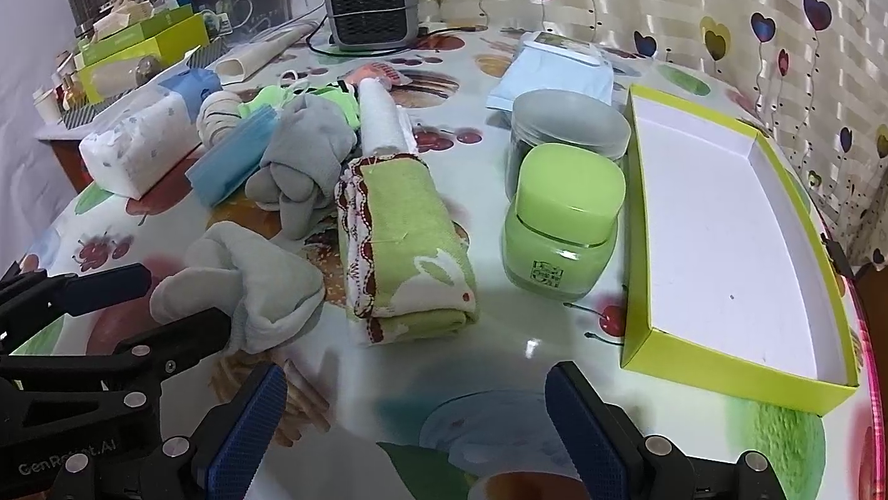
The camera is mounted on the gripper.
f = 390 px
**What does the green towel at x=409, y=276 measure across?
(A) 8.2 centimeters
(B) 5.5 centimeters**
B

**Which is nearest the camera out of the green box at x=138, y=33 and the green jar at x=558, y=236?
(A) the green jar
(B) the green box**
A

